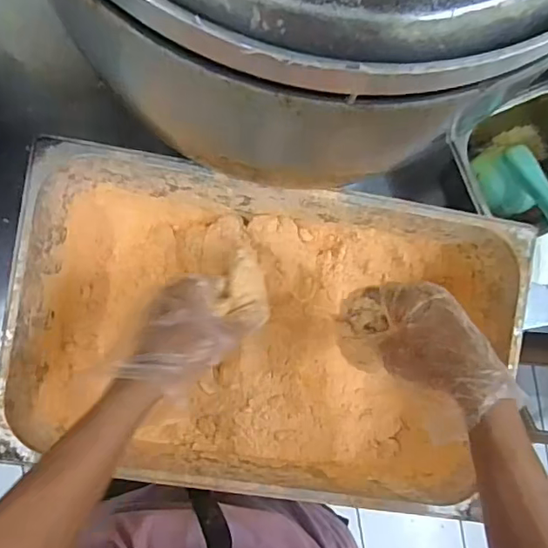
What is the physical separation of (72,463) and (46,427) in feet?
0.560

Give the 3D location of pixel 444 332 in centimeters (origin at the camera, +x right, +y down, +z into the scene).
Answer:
(14.1, 5.1, 43.3)

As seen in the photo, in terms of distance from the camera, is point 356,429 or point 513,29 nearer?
point 513,29

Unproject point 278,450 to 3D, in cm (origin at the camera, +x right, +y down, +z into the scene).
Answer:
(0.5, 21.0, 59.7)

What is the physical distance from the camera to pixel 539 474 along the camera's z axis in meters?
0.395

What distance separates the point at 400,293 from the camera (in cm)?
46.1

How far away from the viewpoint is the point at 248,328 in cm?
51.1

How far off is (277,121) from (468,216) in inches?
9.08

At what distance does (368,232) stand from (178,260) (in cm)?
23.3

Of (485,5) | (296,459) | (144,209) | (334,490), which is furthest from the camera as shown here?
(144,209)

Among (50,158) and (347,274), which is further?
(347,274)

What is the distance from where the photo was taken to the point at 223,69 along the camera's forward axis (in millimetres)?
321

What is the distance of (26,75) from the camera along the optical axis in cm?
69.6

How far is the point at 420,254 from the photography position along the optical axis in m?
0.657

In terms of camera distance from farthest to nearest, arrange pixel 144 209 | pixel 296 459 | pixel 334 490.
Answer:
pixel 144 209 → pixel 296 459 → pixel 334 490

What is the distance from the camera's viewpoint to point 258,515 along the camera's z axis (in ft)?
1.558

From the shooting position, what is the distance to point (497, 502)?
0.397 m

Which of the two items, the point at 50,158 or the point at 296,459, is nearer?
the point at 50,158

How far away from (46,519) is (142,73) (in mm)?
356

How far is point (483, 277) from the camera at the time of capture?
0.639 metres

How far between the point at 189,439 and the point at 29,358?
19.7cm

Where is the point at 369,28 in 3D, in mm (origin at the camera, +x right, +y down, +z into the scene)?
(50, -126, 295)

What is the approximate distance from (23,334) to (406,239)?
439 mm
